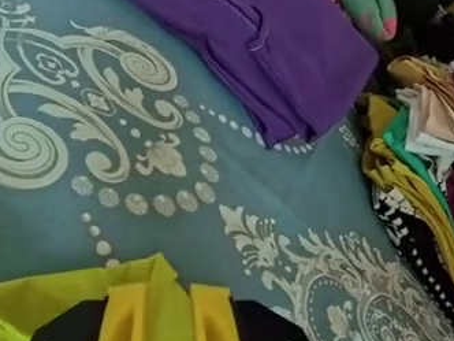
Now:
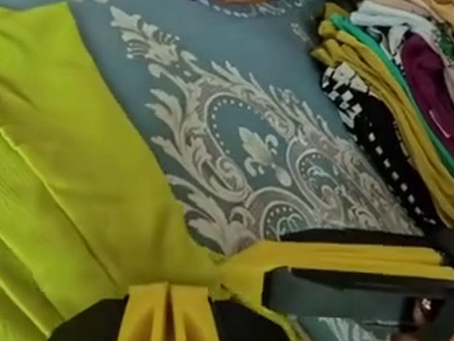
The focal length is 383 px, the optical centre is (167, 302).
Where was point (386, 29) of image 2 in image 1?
[435, 158]
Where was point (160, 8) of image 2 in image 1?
[252, 184]
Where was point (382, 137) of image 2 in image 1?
[423, 251]
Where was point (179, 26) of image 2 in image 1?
[270, 201]
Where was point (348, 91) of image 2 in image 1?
[398, 216]
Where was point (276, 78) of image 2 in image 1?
[343, 223]
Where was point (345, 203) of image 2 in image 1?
[396, 334]
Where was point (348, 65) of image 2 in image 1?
[398, 189]
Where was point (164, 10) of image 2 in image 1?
[255, 184]
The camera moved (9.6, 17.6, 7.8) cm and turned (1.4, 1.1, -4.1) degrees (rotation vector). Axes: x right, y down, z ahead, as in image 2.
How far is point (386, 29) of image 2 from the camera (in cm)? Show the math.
In image 1: (435, 158)
Lens distortion: too large to triangulate
Depth by eye ≈ 35.7 cm
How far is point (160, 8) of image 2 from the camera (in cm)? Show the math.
In image 1: (252, 184)
Lens distortion: too large to triangulate
Depth by eye ≈ 30.7 cm
